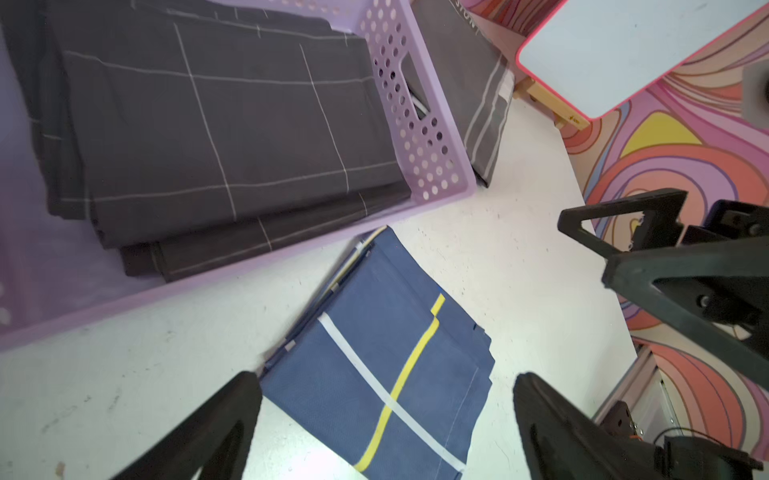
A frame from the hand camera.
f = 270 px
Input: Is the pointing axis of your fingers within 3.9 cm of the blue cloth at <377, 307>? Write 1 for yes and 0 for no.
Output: 0
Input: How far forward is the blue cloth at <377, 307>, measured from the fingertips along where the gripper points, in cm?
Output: roughly 14.4 cm
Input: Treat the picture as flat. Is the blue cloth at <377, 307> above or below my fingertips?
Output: above
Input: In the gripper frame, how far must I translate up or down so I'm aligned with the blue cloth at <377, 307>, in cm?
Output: 9.0 cm down
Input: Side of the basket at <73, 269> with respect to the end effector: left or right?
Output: left
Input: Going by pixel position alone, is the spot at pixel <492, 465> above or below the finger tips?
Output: below
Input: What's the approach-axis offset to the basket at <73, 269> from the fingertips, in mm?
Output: roughly 76 mm
